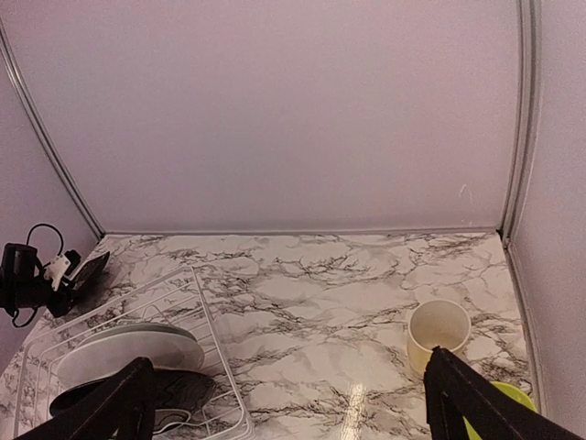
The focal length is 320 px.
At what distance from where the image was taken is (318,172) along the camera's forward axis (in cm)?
61.9

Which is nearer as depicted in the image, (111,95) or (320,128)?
(320,128)

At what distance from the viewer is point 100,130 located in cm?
70.8

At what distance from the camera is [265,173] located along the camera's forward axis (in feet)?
2.148

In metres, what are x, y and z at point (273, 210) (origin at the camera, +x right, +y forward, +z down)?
(-0.026, 0.711, -0.018)

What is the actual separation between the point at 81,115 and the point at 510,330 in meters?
1.050

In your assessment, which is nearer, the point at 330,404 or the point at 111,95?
the point at 330,404

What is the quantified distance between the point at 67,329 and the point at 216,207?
49.8cm

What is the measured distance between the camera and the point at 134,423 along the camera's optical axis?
3.09 inches

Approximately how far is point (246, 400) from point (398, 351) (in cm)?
24.0

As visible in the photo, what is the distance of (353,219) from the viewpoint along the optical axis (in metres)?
0.663

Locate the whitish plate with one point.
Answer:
(128,353)

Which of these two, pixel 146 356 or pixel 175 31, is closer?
pixel 146 356

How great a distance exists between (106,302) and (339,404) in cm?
58.9

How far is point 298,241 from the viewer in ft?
2.245

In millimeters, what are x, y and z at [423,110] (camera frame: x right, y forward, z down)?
(236, 483, -184)

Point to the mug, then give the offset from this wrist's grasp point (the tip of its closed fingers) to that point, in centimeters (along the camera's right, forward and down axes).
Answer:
(439,330), offset (21.3, 28.9, 10.3)

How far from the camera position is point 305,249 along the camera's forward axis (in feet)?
2.161

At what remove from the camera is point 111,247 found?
0.868 metres
